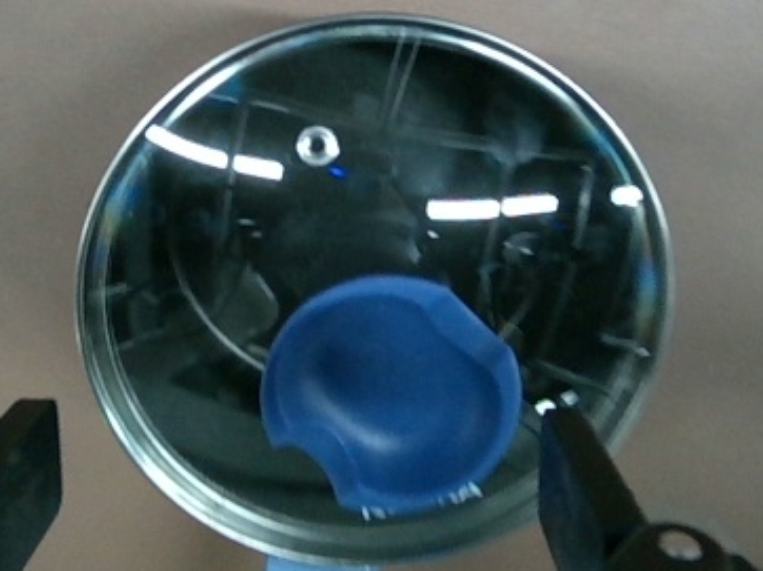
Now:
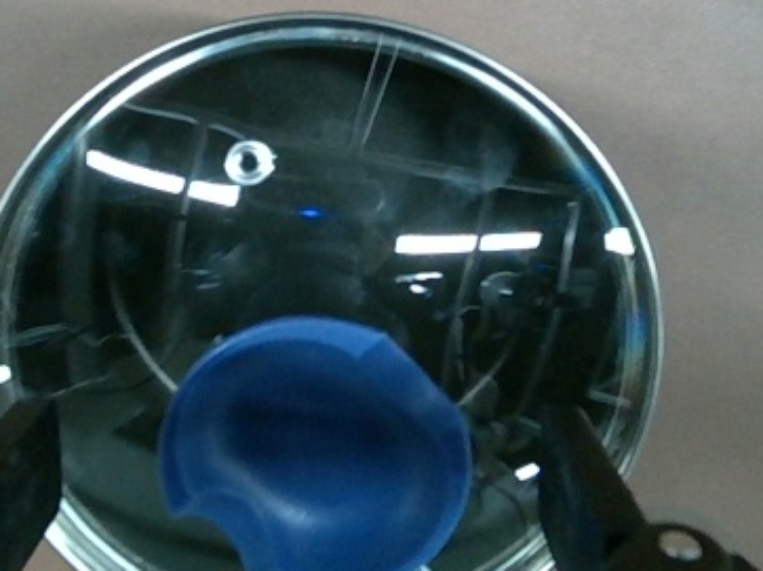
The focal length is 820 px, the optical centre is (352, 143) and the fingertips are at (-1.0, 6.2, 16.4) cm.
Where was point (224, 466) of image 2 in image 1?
[314, 402]
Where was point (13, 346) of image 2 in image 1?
[106, 306]
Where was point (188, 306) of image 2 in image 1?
[246, 266]
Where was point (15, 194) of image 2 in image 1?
[112, 179]
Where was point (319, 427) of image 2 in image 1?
[391, 367]
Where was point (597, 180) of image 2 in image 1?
[613, 147]
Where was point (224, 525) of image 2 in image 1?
[313, 451]
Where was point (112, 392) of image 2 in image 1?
[169, 343]
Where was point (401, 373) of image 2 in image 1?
[461, 320]
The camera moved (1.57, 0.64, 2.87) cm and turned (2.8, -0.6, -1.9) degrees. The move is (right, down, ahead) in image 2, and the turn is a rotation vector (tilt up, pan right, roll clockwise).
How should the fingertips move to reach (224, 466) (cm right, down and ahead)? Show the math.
Match in image 1: (314, 402)
Lens distortion: small
With the camera's turn undone = (314, 402) rotated by (-2.8, 0.6, 1.9) degrees = (313, 445)
Disparity in x = 313 - 224 = 89 px
Pixels from centre = 313 - 352 = -39 px
Depth = (focal length * move right - pixels from centre * move ahead) / disparity = (820 * 1.57 - (-39) * 2.87) / 89 = (1287.4 - (-111.93)) / 89 = 1399.33 / 89 = 15.7 cm
Right of the camera = (x - centre x) * depth / focal length = (224 - 352) * 15.7 / 820 = -2.5 cm
Down from the camera = (y - centre y) * depth / focal length = (466 - 143) * 15.7 / 820 = 6.2 cm
Offset = (right, down, depth) - fingertips = (-2.5, 6.2, 15.7) - (-1.0, 6.2, 16.4) = (-1.5, 0.0, -0.7) cm
Would the fingertips close on that exact spot? yes
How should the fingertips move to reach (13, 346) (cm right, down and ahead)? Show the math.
Match in image 1: (106, 306)
Lens distortion: small
With the camera's turn undone = (106, 306) rotated by (-2.8, 0.6, 1.9) degrees = (107, 339)
Disparity in x = 107 - 13 = 94 px
Pixels from centre = 107 - 352 = -245 px
Depth = (focal length * move right - pixels from centre * move ahead) / disparity = (820 * 1.57 - (-245) * 2.87) / 94 = (1287.4 - (-703.15)) / 94 = 1990.55 / 94 = 21.2 cm
Right of the camera = (x - centre x) * depth / focal length = (13 - 352) * 21.2 / 820 = -8.8 cm
Down from the camera = (y - centre y) * depth / focal length = (346 - 143) * 21.2 / 820 = 5.2 cm
Offset = (right, down, depth) - fingertips = (-8.8, 5.2, 21.2) - (-1.0, 6.2, 16.4) = (-7.8, -1.0, 4.8) cm
Would the fingertips close on that exact spot? no
